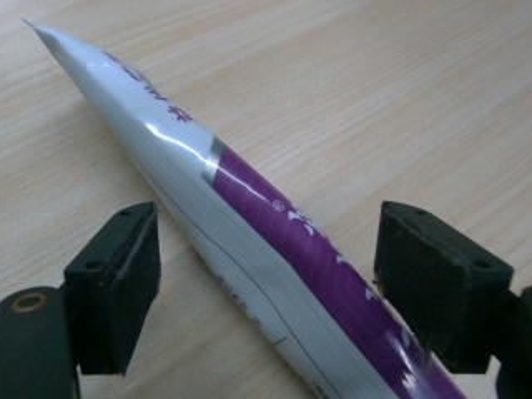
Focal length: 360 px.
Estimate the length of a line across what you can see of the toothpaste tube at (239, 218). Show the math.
Actual size ≈ 3.0 cm
Edge pixels: (199, 253), (275, 188)
Size in the image = √((275 - 199)² + (253 - 188)²) = 100 px
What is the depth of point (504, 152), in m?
0.154
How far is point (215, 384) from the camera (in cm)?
11.1
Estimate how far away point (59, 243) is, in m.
0.123
